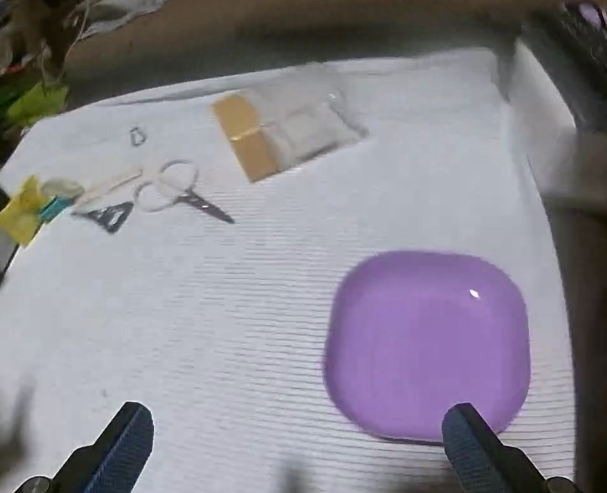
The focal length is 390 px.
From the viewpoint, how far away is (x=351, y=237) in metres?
0.322

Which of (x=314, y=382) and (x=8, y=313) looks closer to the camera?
(x=314, y=382)

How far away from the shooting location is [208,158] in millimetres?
428

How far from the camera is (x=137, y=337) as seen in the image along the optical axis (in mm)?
301

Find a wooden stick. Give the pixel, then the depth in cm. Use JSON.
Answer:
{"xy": [112, 185], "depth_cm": 44.3}

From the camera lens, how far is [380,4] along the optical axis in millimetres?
820

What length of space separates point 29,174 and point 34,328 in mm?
340

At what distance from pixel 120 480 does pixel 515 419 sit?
229 mm

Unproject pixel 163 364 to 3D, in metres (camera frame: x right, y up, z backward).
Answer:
(-0.109, -0.090, -0.281)

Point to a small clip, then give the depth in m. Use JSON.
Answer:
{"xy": [139, 137], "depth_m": 0.499}

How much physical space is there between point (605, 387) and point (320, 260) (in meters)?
0.241

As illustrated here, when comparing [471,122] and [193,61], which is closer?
[471,122]

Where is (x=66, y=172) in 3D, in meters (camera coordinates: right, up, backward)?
(-0.345, 0.118, -0.498)

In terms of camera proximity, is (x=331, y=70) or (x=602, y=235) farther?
(x=331, y=70)

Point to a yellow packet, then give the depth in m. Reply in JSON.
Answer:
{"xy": [35, 207], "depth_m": 0.422}

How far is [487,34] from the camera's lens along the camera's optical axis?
826 millimetres

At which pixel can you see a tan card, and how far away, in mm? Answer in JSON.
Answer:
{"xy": [247, 139], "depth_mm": 343}

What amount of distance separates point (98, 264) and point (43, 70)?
49.31 inches

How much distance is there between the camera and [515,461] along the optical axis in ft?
0.228

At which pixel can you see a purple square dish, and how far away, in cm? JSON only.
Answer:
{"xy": [428, 338], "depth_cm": 25.0}

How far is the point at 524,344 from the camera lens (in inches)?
8.94

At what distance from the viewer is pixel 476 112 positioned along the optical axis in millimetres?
387
